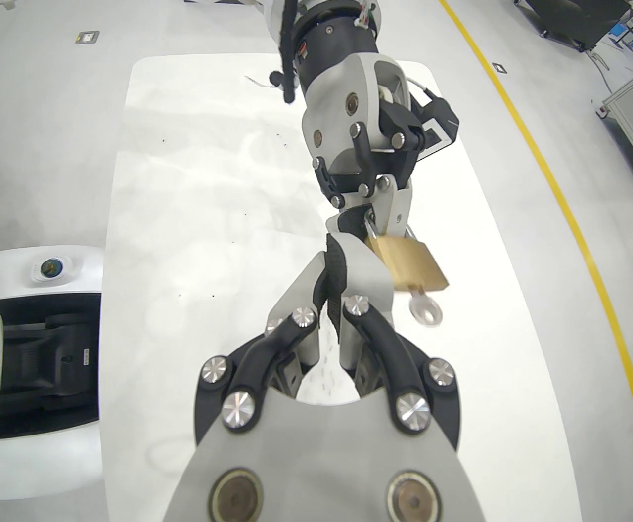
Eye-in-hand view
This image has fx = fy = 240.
Is the brass padlock seen at (x=414, y=268) nearer than 100 millimeters to the camera or not? (yes/no)

no

The surface at (x=531, y=433) or the surface at (x=566, y=91), which one's closer?

the surface at (x=531, y=433)

Give an estimate of the distance between the surface at (x=566, y=91) and the brass padlock seen at (x=414, y=268). Roughly is fine.

roughly 3416 millimeters

Does the surface at (x=525, y=295) appear closer to the camera than the surface at (x=170, y=133) in this picture? (yes/no)

no

How much depth separates the surface at (x=186, y=199) from the surface at (x=392, y=38)? Roughly is fine.

roughly 1473 millimeters

Is distance camera to the surface at (x=537, y=427) smaller than 500 millimeters? (yes/no)

yes

What distance separates the surface at (x=170, y=133) from the surface at (x=537, y=427)? Roughly is fine.

roughly 709 millimeters

